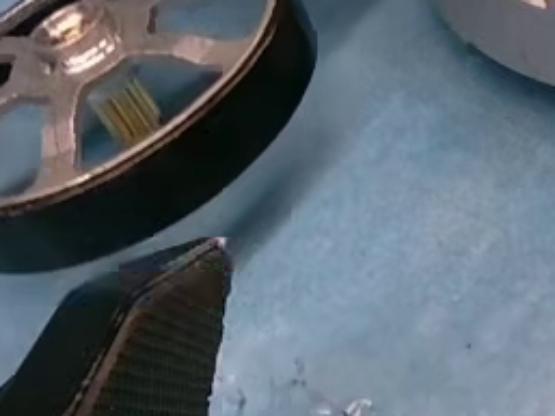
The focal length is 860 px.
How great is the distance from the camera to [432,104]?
17.9cm

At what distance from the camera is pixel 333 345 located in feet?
0.50

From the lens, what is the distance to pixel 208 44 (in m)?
0.15

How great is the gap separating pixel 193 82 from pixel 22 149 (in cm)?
5.4

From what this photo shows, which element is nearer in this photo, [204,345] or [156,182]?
[204,345]

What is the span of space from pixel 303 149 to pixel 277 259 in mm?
26

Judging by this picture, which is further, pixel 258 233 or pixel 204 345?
pixel 258 233

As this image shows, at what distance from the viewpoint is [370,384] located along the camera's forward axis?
14.8cm

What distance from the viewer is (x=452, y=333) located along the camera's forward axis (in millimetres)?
150

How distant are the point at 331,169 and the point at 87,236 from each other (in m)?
0.05

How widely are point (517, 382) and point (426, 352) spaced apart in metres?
0.02

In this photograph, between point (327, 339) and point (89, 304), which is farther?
point (327, 339)

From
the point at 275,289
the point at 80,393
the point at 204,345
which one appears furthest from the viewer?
the point at 275,289

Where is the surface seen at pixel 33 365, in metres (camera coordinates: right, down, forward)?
(-0.020, 0.013, 0.078)

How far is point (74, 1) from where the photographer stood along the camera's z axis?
0.624ft

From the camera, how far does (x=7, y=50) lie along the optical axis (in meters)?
0.18

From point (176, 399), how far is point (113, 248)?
0.195 feet

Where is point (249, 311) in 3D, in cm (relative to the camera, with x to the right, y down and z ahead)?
(-0.5, 1.9, 16.0)

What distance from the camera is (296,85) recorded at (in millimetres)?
154

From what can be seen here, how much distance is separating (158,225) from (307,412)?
0.04 metres

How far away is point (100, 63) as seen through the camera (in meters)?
0.16

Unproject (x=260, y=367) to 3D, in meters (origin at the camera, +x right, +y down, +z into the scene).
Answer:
(-0.003, 0.028, 0.154)

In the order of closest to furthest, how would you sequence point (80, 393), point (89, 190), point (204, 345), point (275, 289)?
1. point (80, 393)
2. point (204, 345)
3. point (89, 190)
4. point (275, 289)
